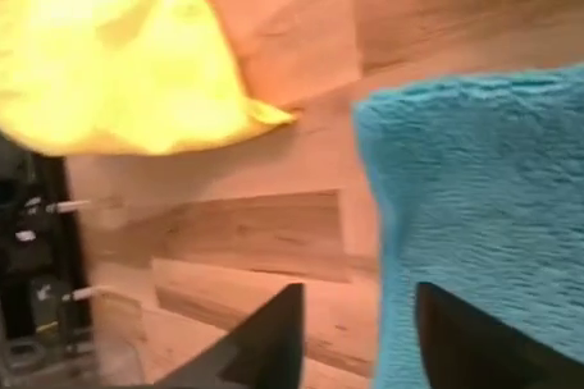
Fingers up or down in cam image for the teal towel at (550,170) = up
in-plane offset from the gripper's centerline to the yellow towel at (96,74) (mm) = left 148, up 56
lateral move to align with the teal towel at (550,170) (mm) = right 57
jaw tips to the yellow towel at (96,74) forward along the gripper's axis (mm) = 169
